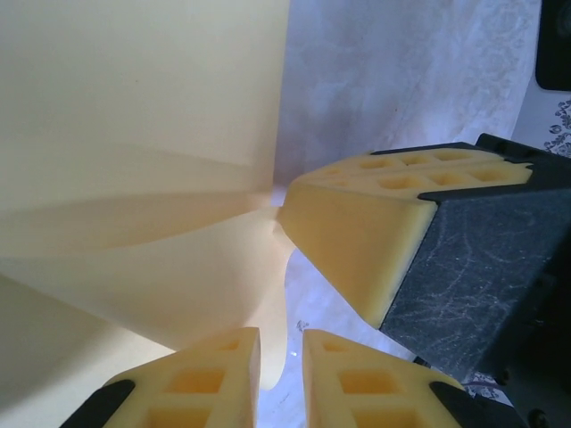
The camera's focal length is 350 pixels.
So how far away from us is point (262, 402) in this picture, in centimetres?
16.7 centimetres
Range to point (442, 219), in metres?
0.068 metres
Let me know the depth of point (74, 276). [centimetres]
7.7 centimetres
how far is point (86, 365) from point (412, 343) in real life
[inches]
3.2 inches
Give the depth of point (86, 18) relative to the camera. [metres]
0.066 metres
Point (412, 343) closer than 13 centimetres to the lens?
yes
